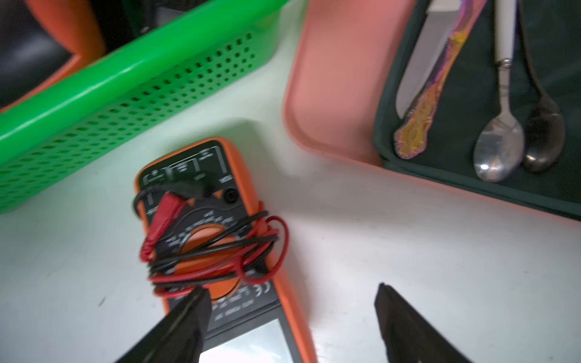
Gripper-to-green basket seen at <194, 43> alignment offset, please. Answer in cm. Number only. Use signs: + is left and down. Answer: [+4.5, -9.8]
Check whether the end effector's approach axis comes within 4 cm of the orange multimeter seen at <194, 187>. Answer: Nope
Aligning with the pink tray seen at <352, 31>. Lateral correction? Vertical correction in cm? Number only. Positive means left and down. Answer: [-5.4, -11.8]
From the fingertips, how far forward (along the gripper axis) is the orange multimeter seen at <194, 187> in cm? Number only. Answer: 5.1
Tell me whether the jaws would still fall short of the green basket seen at <194, 43> once pushed 9 cm along their axis. Answer: Nope
